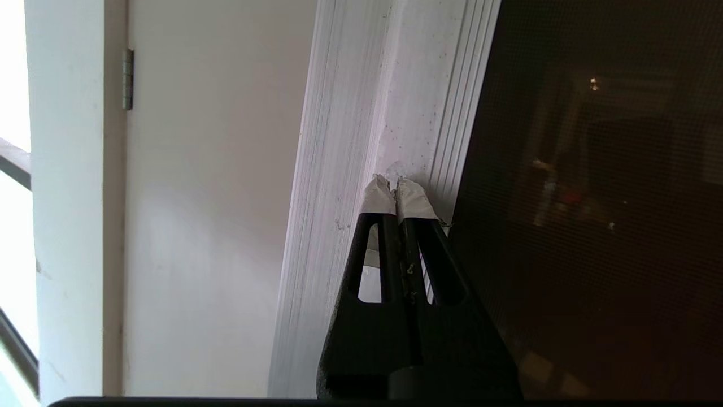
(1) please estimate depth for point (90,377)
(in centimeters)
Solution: 85.6cm
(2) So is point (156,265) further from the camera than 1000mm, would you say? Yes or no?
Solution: no
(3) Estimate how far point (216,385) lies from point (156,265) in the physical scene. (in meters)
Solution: 0.244m
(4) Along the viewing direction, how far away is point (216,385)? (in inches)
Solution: 24.0in
